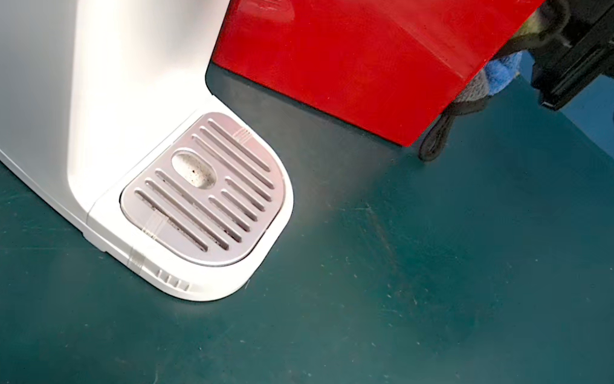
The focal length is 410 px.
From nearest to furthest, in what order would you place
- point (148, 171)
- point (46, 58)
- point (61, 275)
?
point (46, 58)
point (61, 275)
point (148, 171)

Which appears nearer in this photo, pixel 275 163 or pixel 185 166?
pixel 185 166

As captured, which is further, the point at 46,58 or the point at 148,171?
the point at 148,171

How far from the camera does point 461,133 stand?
402 mm

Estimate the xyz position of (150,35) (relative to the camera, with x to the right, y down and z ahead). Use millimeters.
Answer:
(-62, -58, 156)

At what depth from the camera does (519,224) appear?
0.37 meters

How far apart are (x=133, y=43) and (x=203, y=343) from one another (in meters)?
0.13

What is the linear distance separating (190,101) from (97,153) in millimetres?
74

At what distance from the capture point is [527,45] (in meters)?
0.32

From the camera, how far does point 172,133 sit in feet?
0.70

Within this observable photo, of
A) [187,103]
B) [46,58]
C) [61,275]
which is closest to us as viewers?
[46,58]

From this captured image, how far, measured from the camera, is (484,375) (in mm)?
273

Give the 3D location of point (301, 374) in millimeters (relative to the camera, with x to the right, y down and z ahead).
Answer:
(-4, 87, 208)

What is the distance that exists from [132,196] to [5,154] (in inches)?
2.63

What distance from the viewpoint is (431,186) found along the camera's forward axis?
0.34 meters

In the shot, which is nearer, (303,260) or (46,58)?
(46,58)

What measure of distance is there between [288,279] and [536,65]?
0.802 feet

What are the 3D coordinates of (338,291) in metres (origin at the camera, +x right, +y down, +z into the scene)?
(0.016, 0.055, 0.247)

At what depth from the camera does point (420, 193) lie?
333 mm

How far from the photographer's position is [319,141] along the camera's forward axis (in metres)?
0.31

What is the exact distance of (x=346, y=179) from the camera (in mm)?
300

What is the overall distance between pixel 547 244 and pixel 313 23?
0.25m

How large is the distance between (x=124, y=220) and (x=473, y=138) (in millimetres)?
325
